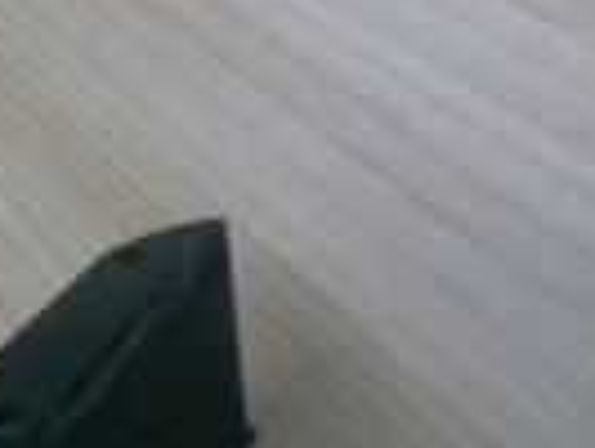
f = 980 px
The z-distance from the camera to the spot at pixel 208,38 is 5.2 inches.
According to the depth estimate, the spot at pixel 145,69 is 5.2 inches from the camera.
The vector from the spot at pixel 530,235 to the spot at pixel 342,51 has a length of 1.4 inches.
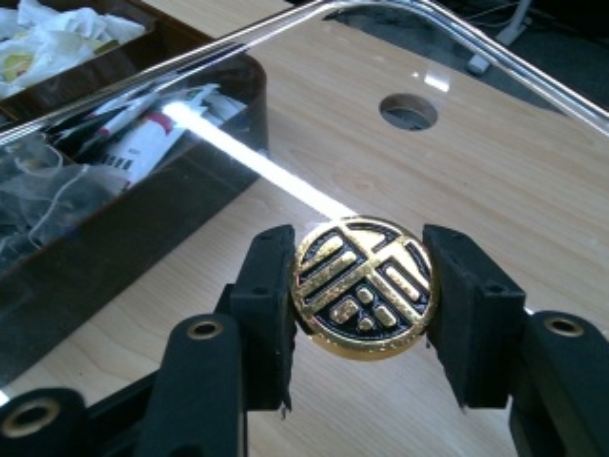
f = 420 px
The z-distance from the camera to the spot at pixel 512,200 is 11.4 inches.
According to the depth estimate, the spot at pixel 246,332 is 2.8 inches from the camera.
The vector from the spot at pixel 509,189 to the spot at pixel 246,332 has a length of 11.0 inches.
